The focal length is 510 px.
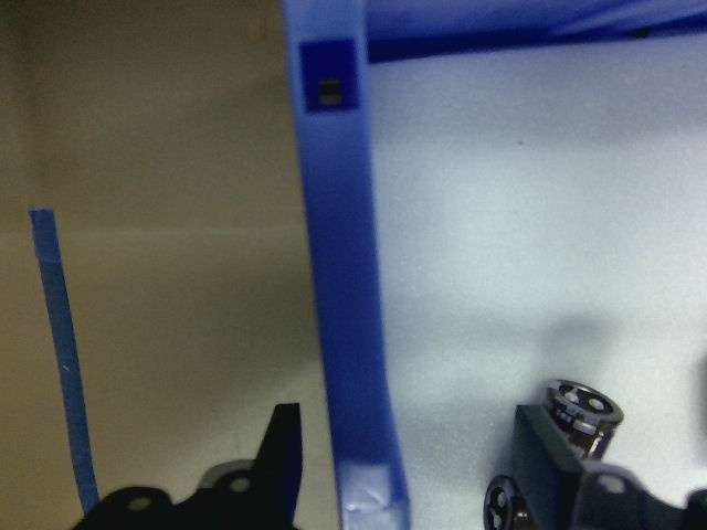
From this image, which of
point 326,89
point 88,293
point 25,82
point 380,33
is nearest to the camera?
point 326,89

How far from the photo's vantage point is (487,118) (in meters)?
0.192

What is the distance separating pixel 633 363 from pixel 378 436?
16.7 cm

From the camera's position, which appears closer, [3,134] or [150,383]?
[3,134]

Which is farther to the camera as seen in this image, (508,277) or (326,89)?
(508,277)

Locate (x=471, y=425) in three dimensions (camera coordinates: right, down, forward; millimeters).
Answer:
(50, 70, 224)

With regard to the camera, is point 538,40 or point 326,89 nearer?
point 326,89

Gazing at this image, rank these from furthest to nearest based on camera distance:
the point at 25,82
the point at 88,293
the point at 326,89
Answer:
the point at 88,293, the point at 25,82, the point at 326,89

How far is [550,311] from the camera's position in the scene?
211 millimetres

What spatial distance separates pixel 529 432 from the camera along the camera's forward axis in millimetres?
133

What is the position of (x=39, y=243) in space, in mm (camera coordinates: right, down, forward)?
(-132, -9, 211)

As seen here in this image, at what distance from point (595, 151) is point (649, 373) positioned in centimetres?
10.0

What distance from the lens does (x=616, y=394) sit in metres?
0.223

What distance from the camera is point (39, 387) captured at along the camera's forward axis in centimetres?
22.9

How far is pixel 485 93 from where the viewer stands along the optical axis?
0.190m

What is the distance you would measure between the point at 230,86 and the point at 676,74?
0.169 meters

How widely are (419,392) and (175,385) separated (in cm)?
11.0

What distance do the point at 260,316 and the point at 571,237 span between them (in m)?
0.134

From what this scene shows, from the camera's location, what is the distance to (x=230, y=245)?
215mm

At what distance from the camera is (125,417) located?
236 mm

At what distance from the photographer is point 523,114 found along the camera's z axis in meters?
0.192

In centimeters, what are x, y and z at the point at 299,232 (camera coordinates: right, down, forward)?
(-2.4, -1.4, 21.4)
